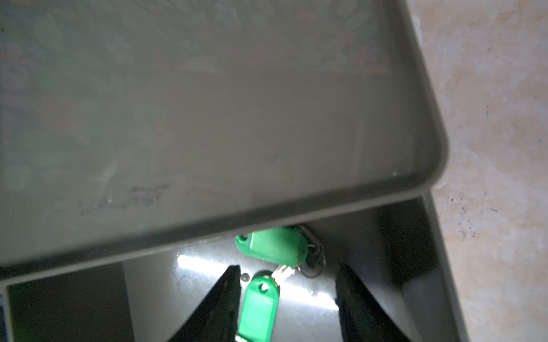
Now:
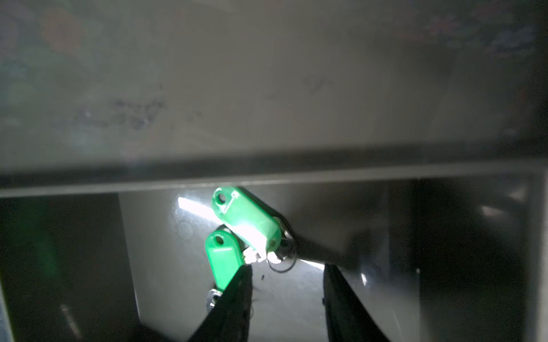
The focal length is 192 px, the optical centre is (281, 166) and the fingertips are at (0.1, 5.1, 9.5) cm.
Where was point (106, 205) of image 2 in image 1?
[111, 277]
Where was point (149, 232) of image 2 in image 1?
[152, 295]
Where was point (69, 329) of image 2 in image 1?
out of view
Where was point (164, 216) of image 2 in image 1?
[166, 275]
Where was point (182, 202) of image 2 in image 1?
[181, 259]
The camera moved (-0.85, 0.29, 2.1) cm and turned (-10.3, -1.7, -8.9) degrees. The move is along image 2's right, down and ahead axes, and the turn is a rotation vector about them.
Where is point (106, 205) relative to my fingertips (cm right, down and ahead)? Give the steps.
Same point in image 1: (111, 277)
Lens distortion: small
Corrected for the turn = (111, 277) rotated by (10.3, 1.7, 8.9) degrees = (121, 209)
Disparity in x = 121 - 106 = 15 px
Pixels from centre = 121 - 281 = -160 px
Depth = (focal length * move right - pixels from centre * move ahead) / disparity = (192 * (-0.85) - (-160) * 2.1) / 15 = (-163.2 - (-336)) / 15 = 172.8 / 15 = 11.5 cm
Right of the camera ~ -10.6 cm
Down from the camera ~ 2.2 cm
Offset = (right, down, depth) - fingertips = (-10.6, 2.2, 11.5) - (0.1, 5.1, 9.5) = (-10.7, -2.9, 2.0) cm
Between the fingers? no
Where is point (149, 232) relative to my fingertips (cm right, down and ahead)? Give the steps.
Same point in image 1: (152, 295)
Lens distortion: small
Corrected for the turn = (152, 295) rotated by (10.3, 1.7, 8.9) degrees = (157, 230)
Disparity in x = 157 - 149 = 8 px, too small to triangulate
Depth by eye ~ 12.8 cm
Right of the camera ~ -8.9 cm
Down from the camera ~ 4.1 cm
Offset = (right, down, depth) - fingertips = (-8.9, 4.1, 12.8) - (0.1, 5.1, 9.5) = (-9.0, -1.0, 3.3) cm
Between the fingers? no
